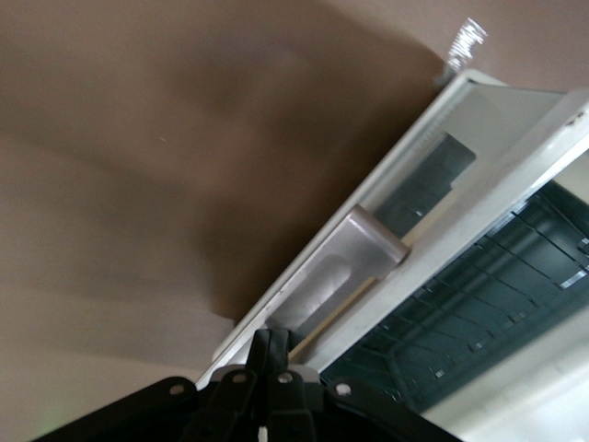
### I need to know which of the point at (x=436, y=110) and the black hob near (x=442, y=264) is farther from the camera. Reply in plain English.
The camera can't see the black hob from here.

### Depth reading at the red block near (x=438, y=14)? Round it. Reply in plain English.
There isn't a red block in this view.

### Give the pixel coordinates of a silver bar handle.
(x=353, y=249)

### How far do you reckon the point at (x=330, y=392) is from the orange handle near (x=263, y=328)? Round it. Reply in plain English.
I'd need a view that shows the orange handle, and this one doesn't.

